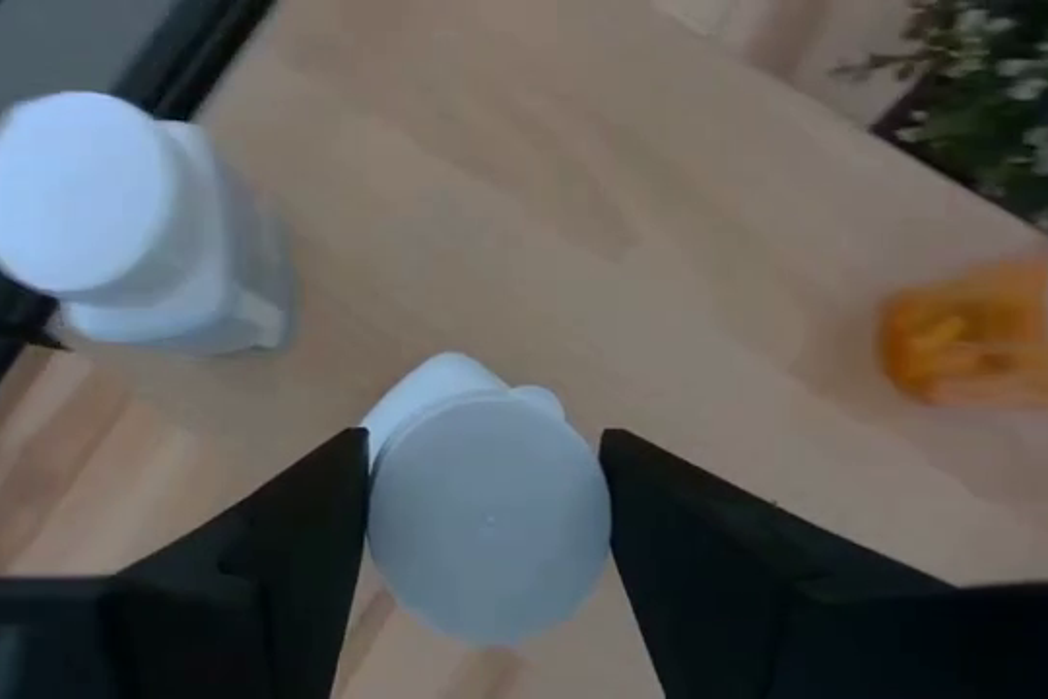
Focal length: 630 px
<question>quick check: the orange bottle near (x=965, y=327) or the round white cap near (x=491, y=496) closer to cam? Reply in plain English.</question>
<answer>Between the orange bottle near (x=965, y=327) and the round white cap near (x=491, y=496), the one that comes first in depth is the round white cap.</answer>
